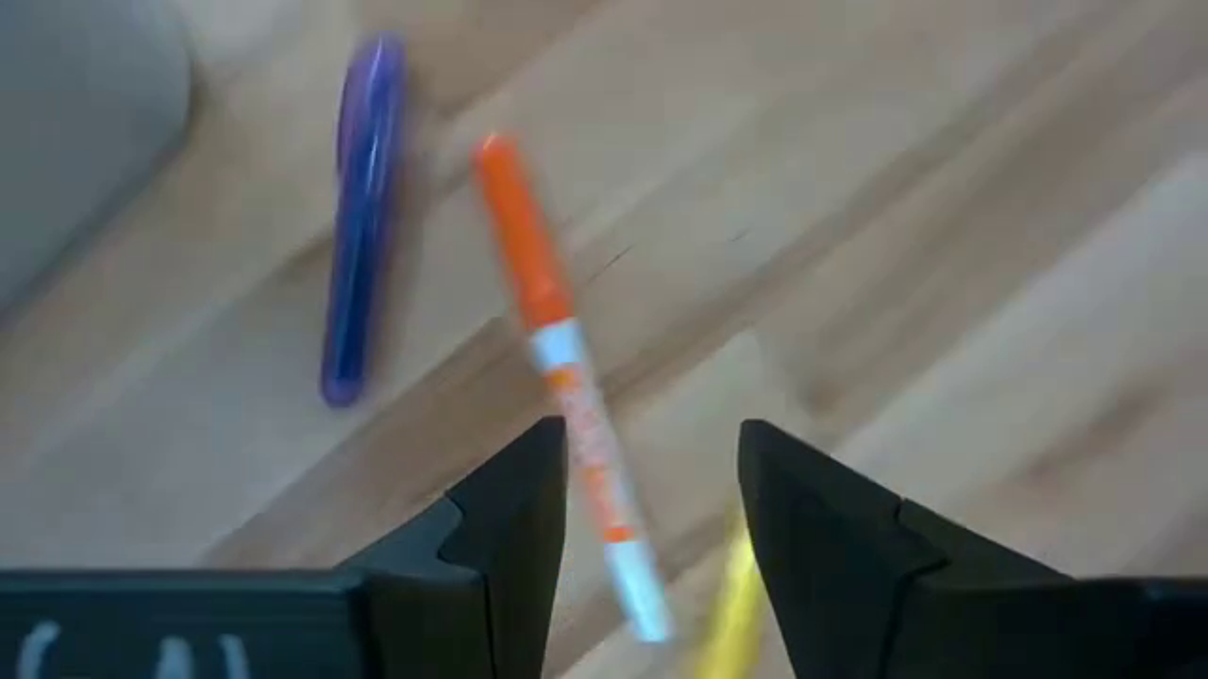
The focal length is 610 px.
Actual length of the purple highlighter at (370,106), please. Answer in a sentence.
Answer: The span of the purple highlighter at (370,106) along its longest direction is 88 millimetres.
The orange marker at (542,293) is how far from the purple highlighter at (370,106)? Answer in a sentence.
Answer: As the crow flies, the purple highlighter at (370,106) to the orange marker at (542,293) is 59 millimetres.
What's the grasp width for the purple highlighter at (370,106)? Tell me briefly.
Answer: Measured across, the purple highlighter at (370,106) comes to 11 millimetres.
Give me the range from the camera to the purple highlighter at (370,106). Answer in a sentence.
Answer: The purple highlighter at (370,106) has a depth from the camera of 142 millimetres.
